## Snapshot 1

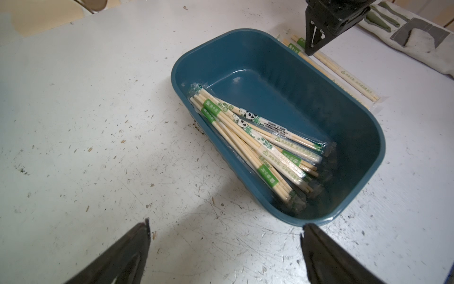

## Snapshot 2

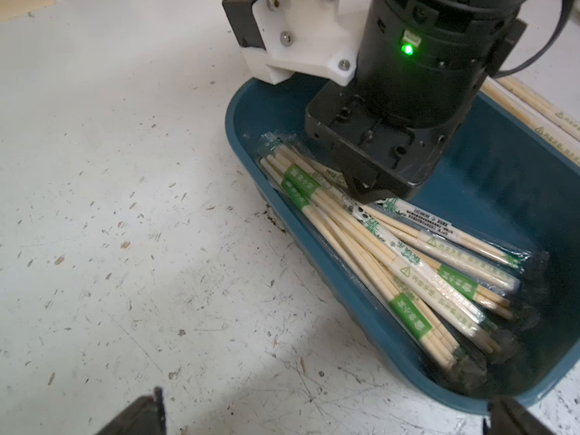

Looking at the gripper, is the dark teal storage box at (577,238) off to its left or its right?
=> Hmm, right.
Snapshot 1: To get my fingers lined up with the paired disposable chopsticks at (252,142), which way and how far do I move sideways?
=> Around 3.7 cm to the right.
